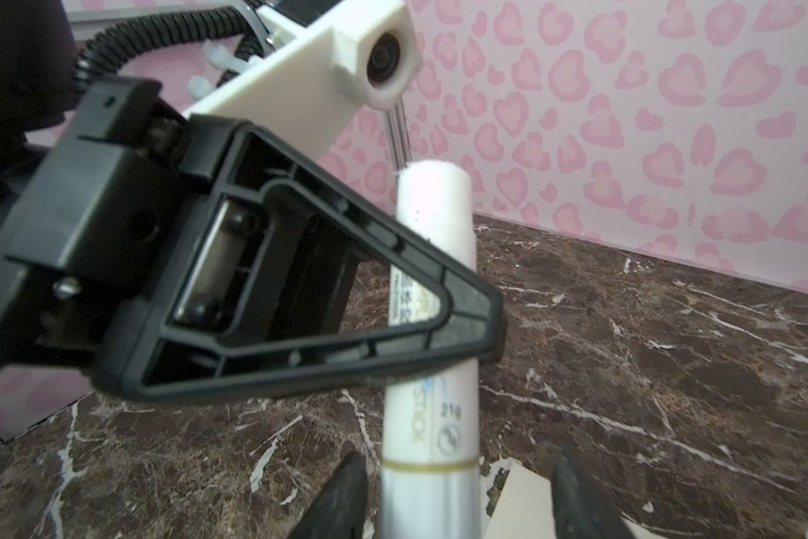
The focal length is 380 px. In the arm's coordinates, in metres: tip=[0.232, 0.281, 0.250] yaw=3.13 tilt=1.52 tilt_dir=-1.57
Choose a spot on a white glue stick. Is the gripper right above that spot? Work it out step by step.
White glue stick: pixel (431, 520)
Where the gripper would land: (451, 442)
Offset right in the image ≈ -0.005 m
Offset up in the image ≈ -0.015 m
Image right, in the arm's axes = (cos(yaw), sin(yaw)) = (cos(3.13), sin(3.13)) = (-1.000, 0.012)
Image up, in the arm's axes = (-sin(yaw), cos(yaw)) = (-0.012, -1.000)
Move = offset right * image right + offset up * image up = -0.005 * (-1.000, 0.012) + (-0.015) * (-0.012, -1.000) = (0.005, 0.015) m
Target = tip + move = (0.232, 0.281) + (0.005, 0.015) = (0.237, 0.296) m
Distance to move = sqrt(0.005^2 + 0.015^2) = 0.016 m
Lined up (within 0.02 m)? 0.016 < 0.02, so yes
